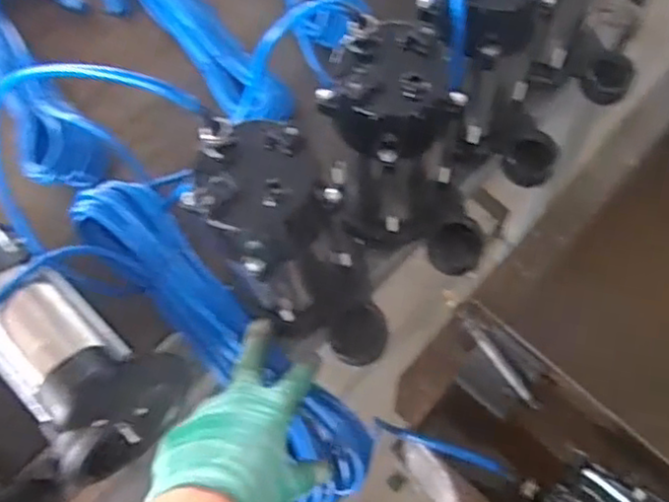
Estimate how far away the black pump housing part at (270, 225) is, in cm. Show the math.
Endpoints: (204, 117), (380, 356)
True span ≈ 24.7 cm
Span in the image = sqrt((380 - 204)^2 + (356 - 117)^2) = 297 px
Focal length ≈ 660 px
Distance = focal length * true span / span in the image = 660 * 24.7 / 297 = 54.9 cm
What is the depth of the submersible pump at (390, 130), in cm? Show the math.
Endpoints: (374, 18), (444, 274)
True span ≈ 22.7 cm
Span in the image = sqrt((444 - 374)^2 + (274 - 18)^2) = 265 px
Distance = focal length * true span / span in the image = 660 * 22.7 / 265 = 56.5 cm
